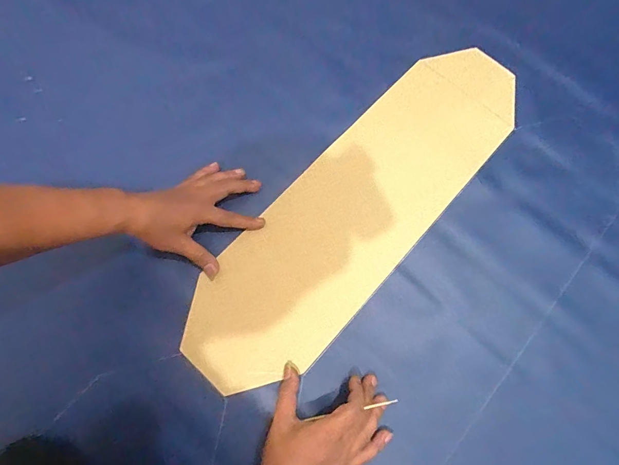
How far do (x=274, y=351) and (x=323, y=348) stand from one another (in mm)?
61

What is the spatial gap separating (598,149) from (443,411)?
0.426 m

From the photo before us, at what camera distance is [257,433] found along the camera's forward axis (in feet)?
1.428

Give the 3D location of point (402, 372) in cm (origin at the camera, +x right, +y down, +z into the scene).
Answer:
(11.6, 17.5, 46.5)

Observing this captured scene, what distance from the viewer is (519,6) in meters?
0.725

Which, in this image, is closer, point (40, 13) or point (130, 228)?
point (130, 228)

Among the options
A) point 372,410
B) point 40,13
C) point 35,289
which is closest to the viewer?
point 372,410

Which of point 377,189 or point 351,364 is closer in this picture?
point 351,364

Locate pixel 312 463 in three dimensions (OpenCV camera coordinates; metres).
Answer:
(0.003, 0.232, 0.373)

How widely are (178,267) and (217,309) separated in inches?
2.99

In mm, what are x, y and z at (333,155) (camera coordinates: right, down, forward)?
(35, -110, 530)

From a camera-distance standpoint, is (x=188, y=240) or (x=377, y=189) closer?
(x=188, y=240)

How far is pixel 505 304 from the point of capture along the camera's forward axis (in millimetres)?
483

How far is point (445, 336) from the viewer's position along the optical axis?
480mm

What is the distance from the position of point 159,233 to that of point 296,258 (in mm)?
174

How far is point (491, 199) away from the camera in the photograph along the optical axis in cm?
51.0

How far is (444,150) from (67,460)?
613 mm

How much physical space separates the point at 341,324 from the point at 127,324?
266 mm

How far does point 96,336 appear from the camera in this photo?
0.455m

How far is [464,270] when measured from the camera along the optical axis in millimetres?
500

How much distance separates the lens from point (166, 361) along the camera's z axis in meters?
0.451

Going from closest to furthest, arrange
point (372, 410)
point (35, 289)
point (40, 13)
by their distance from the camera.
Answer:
point (372, 410)
point (35, 289)
point (40, 13)

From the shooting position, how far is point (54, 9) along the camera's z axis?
59.6 centimetres
